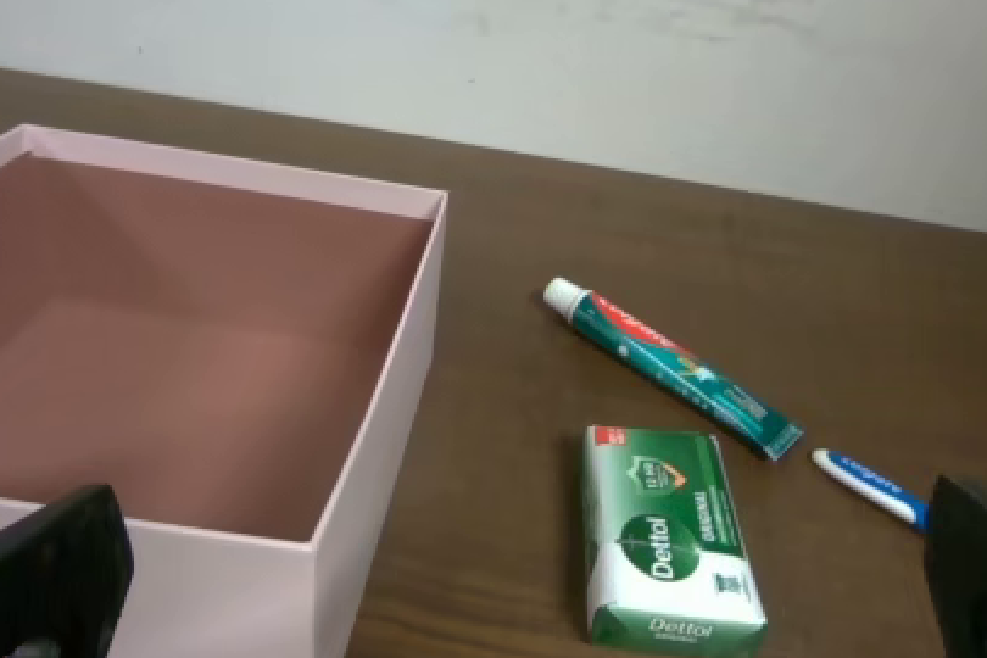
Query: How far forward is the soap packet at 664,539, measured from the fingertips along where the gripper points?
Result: 13.6 centimeters
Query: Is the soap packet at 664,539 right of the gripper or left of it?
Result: right
